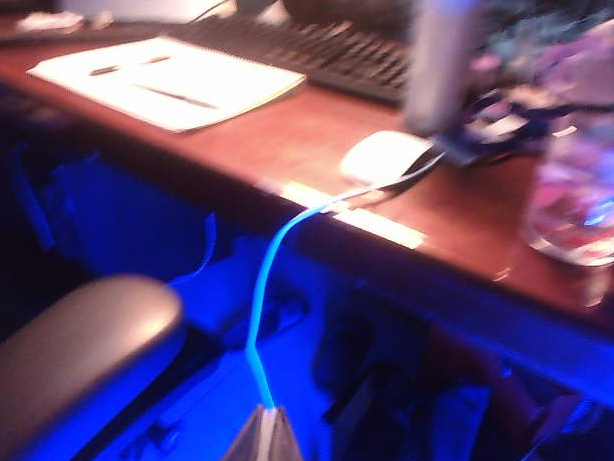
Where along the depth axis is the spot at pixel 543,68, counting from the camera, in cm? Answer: 66.8 centimeters
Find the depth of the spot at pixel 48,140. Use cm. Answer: 58.5 centimeters
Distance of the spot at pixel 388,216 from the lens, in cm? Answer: 37.9 centimeters
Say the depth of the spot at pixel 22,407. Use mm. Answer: 286 millimeters
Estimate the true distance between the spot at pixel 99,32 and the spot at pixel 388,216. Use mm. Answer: 651 millimeters
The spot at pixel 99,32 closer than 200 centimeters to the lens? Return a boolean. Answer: True
